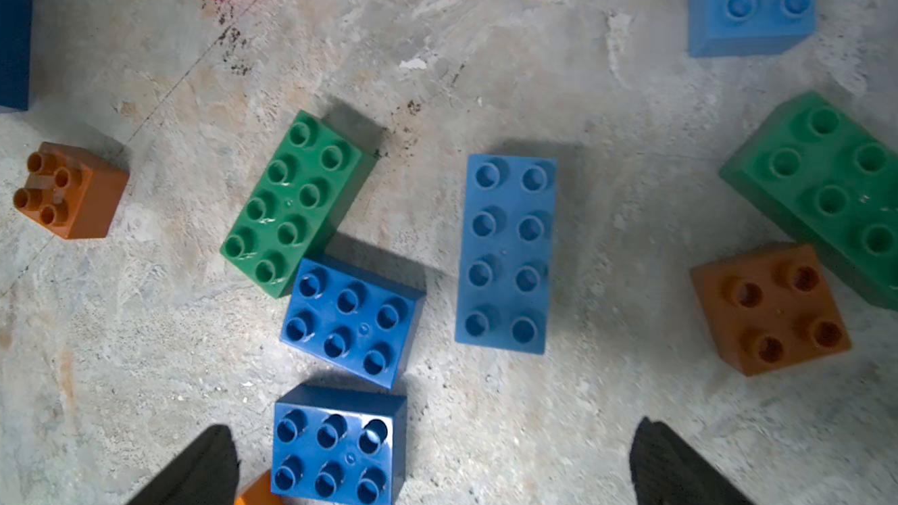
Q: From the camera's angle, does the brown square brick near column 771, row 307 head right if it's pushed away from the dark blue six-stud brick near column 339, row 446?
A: yes
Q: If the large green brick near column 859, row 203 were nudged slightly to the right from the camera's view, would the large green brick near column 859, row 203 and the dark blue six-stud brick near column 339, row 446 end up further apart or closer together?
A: further apart
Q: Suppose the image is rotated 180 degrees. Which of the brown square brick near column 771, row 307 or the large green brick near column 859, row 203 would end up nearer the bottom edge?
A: the large green brick
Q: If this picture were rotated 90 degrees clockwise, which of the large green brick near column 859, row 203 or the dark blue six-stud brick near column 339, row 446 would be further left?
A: the dark blue six-stud brick
